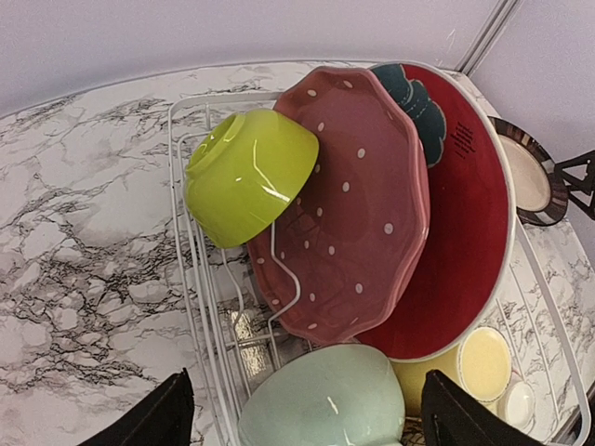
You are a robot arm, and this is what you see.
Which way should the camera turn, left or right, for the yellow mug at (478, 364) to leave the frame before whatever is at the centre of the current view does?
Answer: Left.
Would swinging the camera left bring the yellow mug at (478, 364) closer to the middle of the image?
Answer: No.
